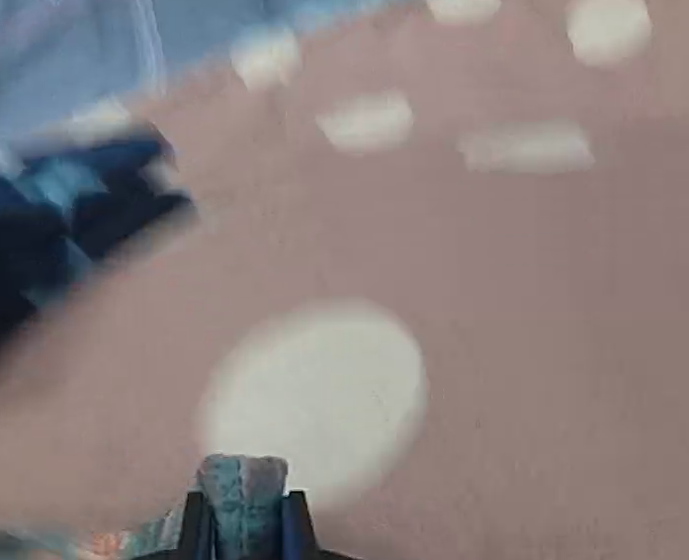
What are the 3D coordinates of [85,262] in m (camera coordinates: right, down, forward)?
(-0.134, -0.011, 0.297)

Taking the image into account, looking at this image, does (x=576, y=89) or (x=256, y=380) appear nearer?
(x=256, y=380)

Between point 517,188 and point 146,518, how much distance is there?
0.178m

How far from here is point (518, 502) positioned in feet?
0.430

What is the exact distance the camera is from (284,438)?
0.168 m

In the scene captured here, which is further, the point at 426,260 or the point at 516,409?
the point at 426,260

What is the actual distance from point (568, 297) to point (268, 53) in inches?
19.18

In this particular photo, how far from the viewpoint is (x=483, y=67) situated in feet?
1.427

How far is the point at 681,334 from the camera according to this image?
0.149 meters

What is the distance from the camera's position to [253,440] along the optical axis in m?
0.171

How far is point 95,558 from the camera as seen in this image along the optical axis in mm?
151

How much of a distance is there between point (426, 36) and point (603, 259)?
37.9 centimetres

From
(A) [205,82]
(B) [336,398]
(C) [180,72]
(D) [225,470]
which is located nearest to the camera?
(D) [225,470]

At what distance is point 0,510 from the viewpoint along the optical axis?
18.1cm

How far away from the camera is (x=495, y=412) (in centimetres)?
15.3

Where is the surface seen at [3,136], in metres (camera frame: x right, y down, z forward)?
(-0.474, -0.220, 0.753)

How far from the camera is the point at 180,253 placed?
0.902 feet

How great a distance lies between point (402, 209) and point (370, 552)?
0.145 meters

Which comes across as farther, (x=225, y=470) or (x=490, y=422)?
(x=490, y=422)

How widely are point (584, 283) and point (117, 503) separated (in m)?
0.158

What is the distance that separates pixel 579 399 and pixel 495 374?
0.083ft

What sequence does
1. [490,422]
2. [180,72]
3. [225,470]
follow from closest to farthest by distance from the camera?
[225,470], [490,422], [180,72]

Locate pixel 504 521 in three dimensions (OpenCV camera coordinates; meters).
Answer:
(0.039, 0.054, 0.129)
